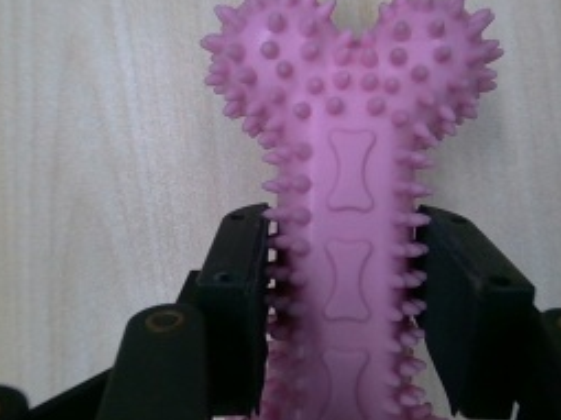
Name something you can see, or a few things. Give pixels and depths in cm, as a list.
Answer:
- bone-shaped toy (346, 194): 7.4 cm

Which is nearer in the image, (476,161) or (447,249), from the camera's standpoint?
(447,249)

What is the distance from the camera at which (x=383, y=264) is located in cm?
7.4

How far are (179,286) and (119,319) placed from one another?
0.061 feet

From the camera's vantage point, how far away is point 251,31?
3.01 inches

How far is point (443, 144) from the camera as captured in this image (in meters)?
0.124

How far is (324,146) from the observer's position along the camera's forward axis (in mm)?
75

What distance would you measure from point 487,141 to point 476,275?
0.067 meters

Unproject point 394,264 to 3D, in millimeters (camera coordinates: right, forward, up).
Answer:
(18, 75, -9)

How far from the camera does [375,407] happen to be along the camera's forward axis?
0.242 ft

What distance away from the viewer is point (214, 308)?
2.71 inches

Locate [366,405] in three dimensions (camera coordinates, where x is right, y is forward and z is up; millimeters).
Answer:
(13, 74, -30)

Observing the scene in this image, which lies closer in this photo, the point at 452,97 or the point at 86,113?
the point at 452,97

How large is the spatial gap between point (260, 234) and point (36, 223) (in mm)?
80

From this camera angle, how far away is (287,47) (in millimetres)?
75

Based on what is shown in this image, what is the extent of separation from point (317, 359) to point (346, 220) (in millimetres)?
22

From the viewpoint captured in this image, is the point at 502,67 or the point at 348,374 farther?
the point at 502,67

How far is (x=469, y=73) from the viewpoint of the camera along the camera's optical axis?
7.6 centimetres
